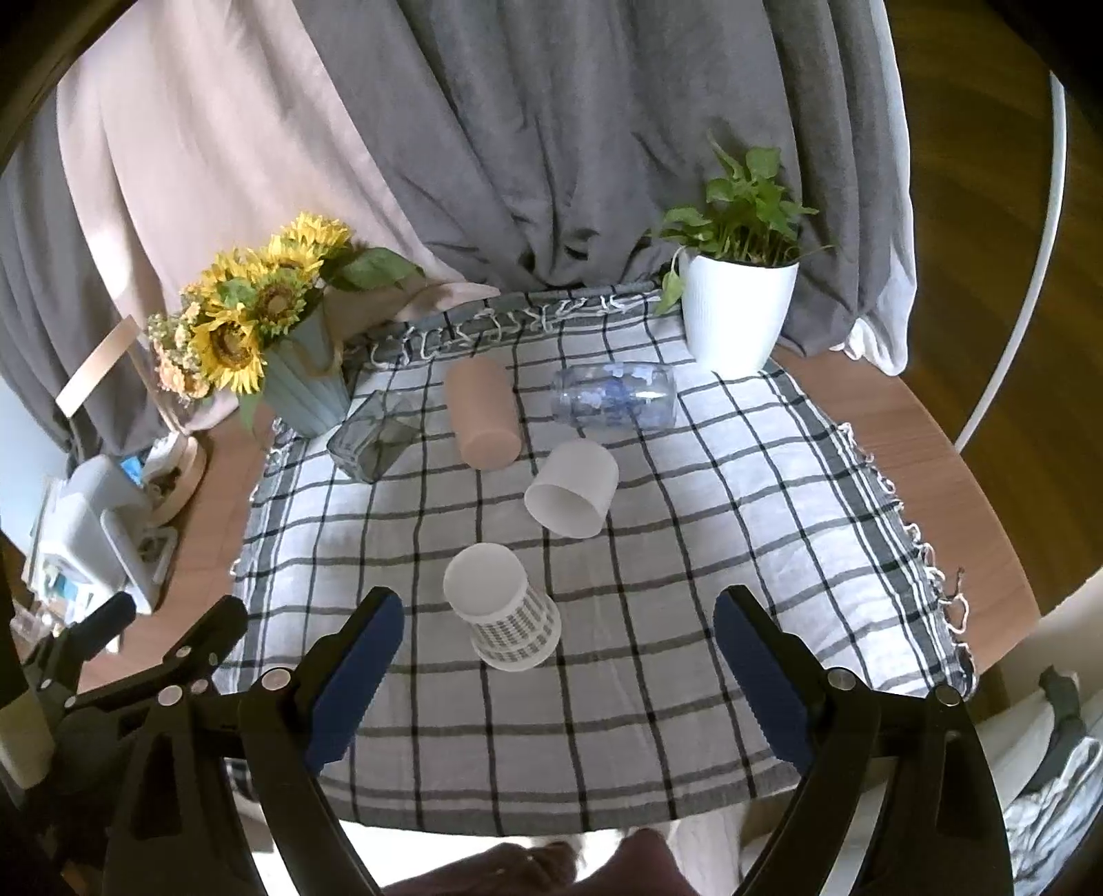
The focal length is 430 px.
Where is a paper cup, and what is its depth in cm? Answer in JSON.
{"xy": [569, 495], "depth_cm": 32.5}
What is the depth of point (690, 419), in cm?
43.8
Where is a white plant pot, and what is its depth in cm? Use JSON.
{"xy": [733, 306], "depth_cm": 39.5}
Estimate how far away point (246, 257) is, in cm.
32.3
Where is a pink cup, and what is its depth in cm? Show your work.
Position in the image: (480, 400)
Endpoints: (450, 420), (516, 406)
Size in the image = √((516 − 450)² + (420 − 406)²) = 67 px
True size ≈ 6.7 cm
Distance from the camera = focal length × true size ÷ size in the image = 430 × 6.7 ÷ 67 = 43.0 cm
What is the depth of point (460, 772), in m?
0.246
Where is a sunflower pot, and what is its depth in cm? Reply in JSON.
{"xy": [308, 396], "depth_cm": 45.8}
